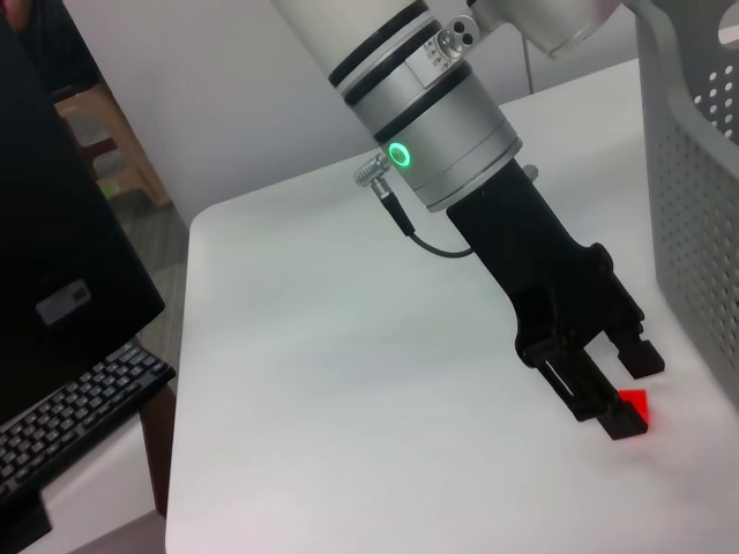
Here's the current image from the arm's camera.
the bin seen at 693,173–the red block seen at 637,403 distance (millimeters) ... 122
greater camera distance (the bin seen at 693,173, point 330,208) ... point 330,208
less depth (the red block seen at 637,403 vs point 328,301) ... red block seen at 637,403
true distance point 327,443 to point 137,161 (millimeters) ... 2013
farther target (point 590,238, point 718,391) ... point 590,238
